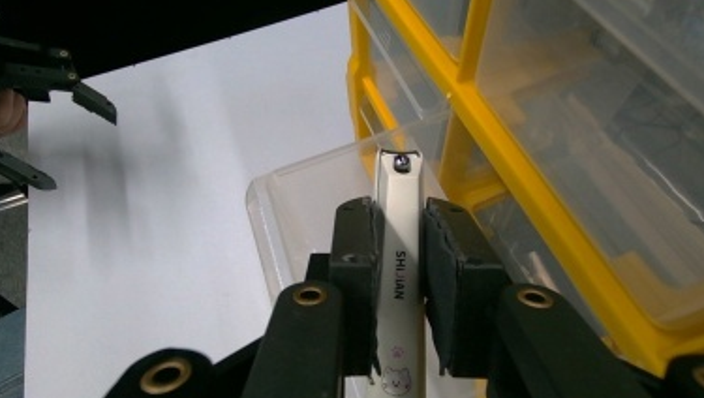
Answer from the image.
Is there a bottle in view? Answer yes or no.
No
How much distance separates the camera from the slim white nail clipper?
3.6 inches
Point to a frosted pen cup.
No frosted pen cup in this image
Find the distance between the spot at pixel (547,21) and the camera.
4.9 inches
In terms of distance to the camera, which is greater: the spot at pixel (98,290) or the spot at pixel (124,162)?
The spot at pixel (124,162)
